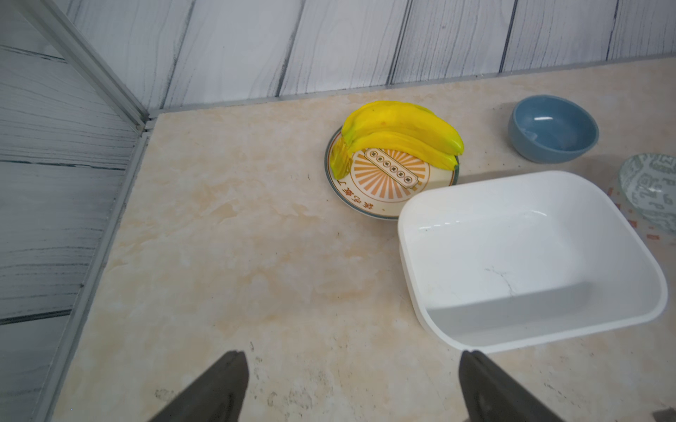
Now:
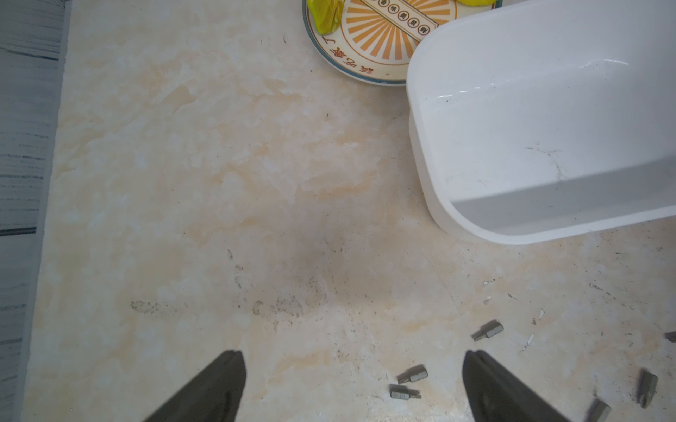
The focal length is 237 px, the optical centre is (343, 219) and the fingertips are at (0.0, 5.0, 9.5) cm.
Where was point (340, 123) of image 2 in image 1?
[347, 240]
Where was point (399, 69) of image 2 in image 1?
[392, 206]
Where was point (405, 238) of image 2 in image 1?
[398, 338]
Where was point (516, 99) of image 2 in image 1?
[475, 232]
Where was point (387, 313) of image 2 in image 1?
[384, 407]
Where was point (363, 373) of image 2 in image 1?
out of view
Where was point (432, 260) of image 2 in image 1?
[420, 358]
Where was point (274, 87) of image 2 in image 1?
[298, 210]
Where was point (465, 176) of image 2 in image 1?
[441, 288]
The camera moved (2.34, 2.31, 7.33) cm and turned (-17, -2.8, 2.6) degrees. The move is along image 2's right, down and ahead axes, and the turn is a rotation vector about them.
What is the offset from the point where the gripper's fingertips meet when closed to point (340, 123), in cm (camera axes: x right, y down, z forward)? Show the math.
Same point in image 1: (347, 240)
Lens distortion: small, but non-square pixels can throw off triangulation
Estimated depth: about 24.1 cm
Right of the camera: about -0.3 cm
Down from the camera: about -9.1 cm
Offset = (right, down, depth) - fingertips = (-0.3, -9.1, 24.1) - (0.0, 5.0, 9.5) = (-0.3, -14.1, 14.6) cm
Between the fingers? no
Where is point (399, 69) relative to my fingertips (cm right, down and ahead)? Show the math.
Same point in image 1: (392, 206)
Lens distortion: small, but non-square pixels can throw off triangulation
Estimated depth: about 23.6 cm
Right of the camera: about 5.6 cm
Down from the camera: about -14.0 cm
Offset = (right, down, depth) - fingertips = (5.6, -14.0, 23.6) - (0.0, 5.0, 9.5) = (5.6, -19.0, 14.1) cm
Between the fingers? no
